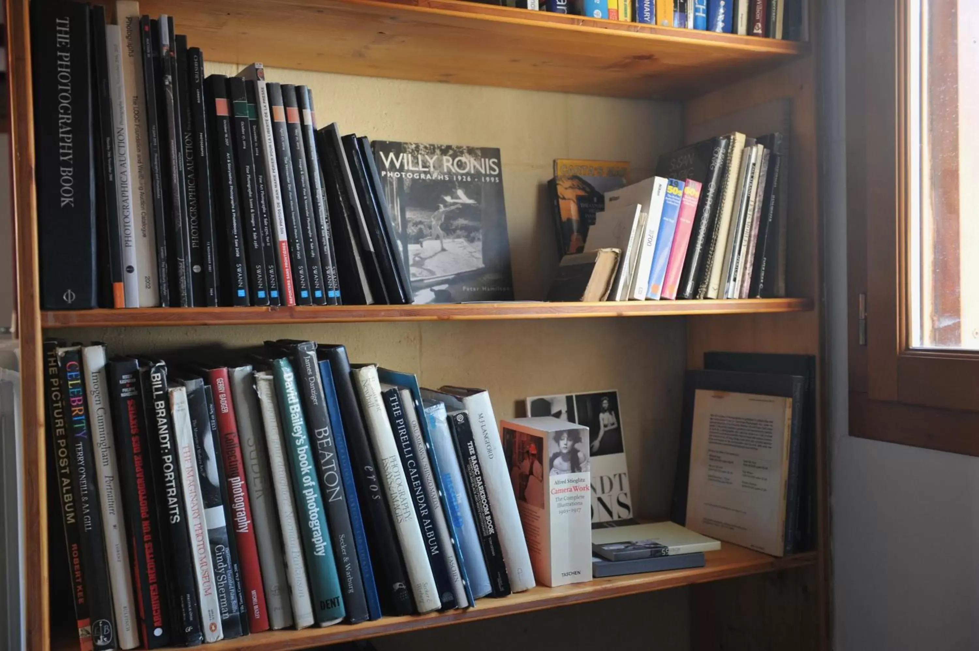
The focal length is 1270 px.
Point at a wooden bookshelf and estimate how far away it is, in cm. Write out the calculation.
Location: (411, 310)
Edge pixels: (41, 316), (811, 304)
Span in pixels = √((811 − 41)² + (316 − 304)²) = 770 px
Physical span ≈ 89.6 cm
Depth = focal length × physical span ÷ span in pixels = 1270 × 89.6 ÷ 770 = 147.8 cm
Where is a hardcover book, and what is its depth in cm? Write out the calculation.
Location: (551, 494)
Edge pixels: (537, 418), (567, 582)
Span in pixels = √((567 − 537)² + (582 − 418)²) = 167 px
Physical span ≈ 20.7 cm
Depth = focal length × physical span ÷ span in pixels = 1270 × 20.7 ÷ 167 = 157.4 cm
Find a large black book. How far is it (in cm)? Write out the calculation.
Location: (86, 501)
Edge pixels: (69, 349), (104, 648)
Span in pixels = √((104 − 69)² + (648 − 349)²) = 301 px
Physical span ≈ 32.7 cm
Depth = focal length × physical span ÷ span in pixels = 1270 × 32.7 ÷ 301 = 138.0 cm
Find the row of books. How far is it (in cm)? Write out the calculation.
Location: (272, 492)
Edge pixels: (49, 481), (585, 512)
Span in pixels = √((585 − 49)² + (512 − 481)²) = 537 px
Physical span ≈ 61.0 cm
Depth = focal length × physical span ÷ span in pixels = 1270 × 61.0 ÷ 537 = 144.3 cm
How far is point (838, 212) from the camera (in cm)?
169.8
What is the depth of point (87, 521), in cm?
137.4
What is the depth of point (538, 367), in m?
1.835
